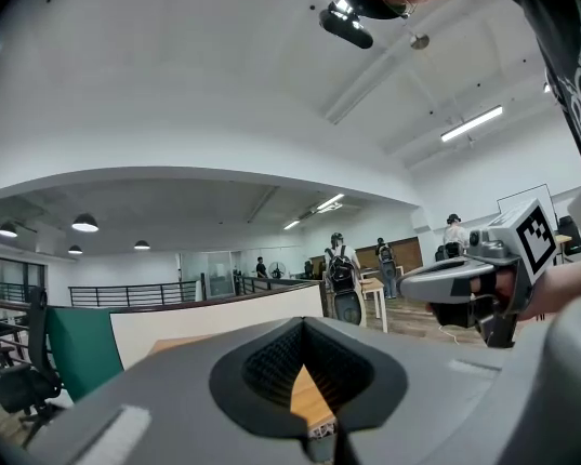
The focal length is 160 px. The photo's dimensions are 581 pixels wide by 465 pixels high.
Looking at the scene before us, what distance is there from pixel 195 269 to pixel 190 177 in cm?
611.5

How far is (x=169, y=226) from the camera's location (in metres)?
5.602

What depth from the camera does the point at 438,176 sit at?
3158 millimetres

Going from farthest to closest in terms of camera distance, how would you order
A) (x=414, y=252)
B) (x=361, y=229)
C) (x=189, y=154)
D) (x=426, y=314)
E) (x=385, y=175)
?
(x=361, y=229), (x=414, y=252), (x=385, y=175), (x=426, y=314), (x=189, y=154)

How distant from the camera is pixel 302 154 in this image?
1973 mm

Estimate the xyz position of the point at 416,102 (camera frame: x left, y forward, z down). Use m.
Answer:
(-2.125, 1.942, -2.321)

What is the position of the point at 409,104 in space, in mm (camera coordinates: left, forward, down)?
(-2025, 2017, -2291)

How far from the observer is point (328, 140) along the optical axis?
7.582 ft

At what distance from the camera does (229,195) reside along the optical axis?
15.529ft

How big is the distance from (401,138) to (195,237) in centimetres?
723.9

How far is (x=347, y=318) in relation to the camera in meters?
1.727

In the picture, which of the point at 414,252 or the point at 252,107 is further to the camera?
the point at 414,252

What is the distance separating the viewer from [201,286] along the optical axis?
5.904 m

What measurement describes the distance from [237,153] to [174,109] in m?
0.905

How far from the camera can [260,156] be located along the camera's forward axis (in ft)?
5.485

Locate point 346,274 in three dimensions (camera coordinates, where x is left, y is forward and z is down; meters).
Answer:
(-0.675, 1.857, 0.504)

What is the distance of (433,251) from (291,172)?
4155 millimetres

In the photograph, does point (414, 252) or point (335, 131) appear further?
point (414, 252)

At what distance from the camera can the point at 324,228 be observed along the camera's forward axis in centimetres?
631.8

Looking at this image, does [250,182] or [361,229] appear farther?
[361,229]

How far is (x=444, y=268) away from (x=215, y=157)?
175.6cm

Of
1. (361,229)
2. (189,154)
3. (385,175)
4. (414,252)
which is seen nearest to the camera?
(189,154)

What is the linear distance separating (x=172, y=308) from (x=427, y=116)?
465.2 centimetres
